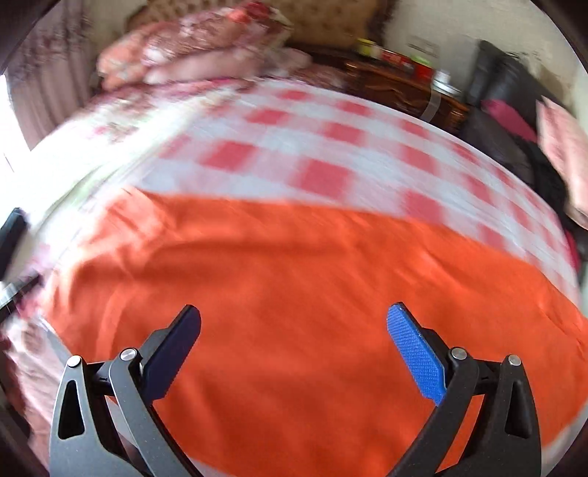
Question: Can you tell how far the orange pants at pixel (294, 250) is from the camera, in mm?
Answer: 164

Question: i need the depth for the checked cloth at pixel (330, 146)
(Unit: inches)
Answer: 9.9

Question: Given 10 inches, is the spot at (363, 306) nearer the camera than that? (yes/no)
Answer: yes

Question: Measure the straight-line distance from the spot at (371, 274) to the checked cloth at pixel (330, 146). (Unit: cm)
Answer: 17.0

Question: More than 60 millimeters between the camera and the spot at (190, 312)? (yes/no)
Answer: yes

